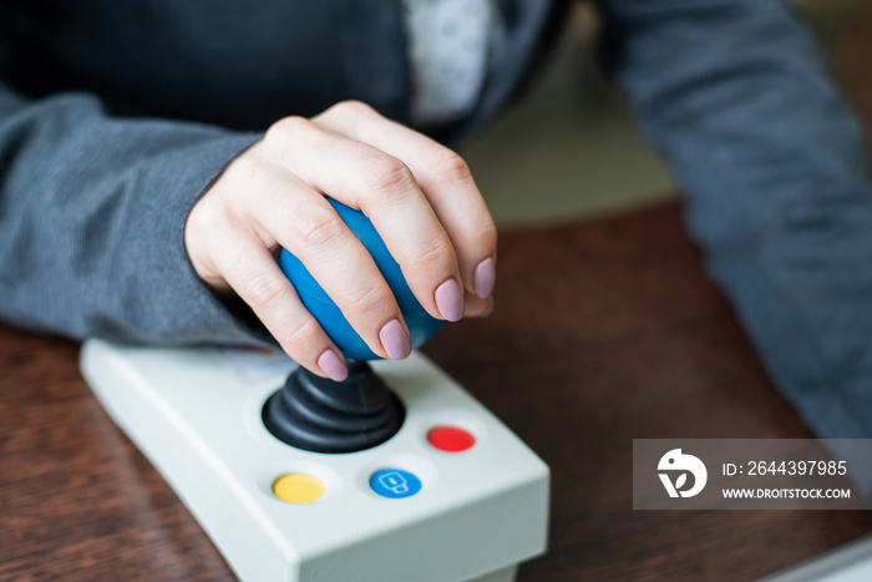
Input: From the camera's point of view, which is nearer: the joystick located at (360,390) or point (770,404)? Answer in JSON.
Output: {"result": "joystick located at (360,390)"}
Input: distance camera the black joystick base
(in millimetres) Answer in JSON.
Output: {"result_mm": 465}
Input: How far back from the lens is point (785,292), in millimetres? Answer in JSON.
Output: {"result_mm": 616}
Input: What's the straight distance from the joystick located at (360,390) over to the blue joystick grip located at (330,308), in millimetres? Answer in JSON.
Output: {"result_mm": 46}
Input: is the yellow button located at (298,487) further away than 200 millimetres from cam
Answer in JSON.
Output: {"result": true}
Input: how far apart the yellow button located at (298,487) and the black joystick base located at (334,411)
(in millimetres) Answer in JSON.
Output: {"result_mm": 35}
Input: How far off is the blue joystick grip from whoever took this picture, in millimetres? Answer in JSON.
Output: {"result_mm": 432}
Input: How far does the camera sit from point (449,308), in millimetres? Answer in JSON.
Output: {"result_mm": 432}
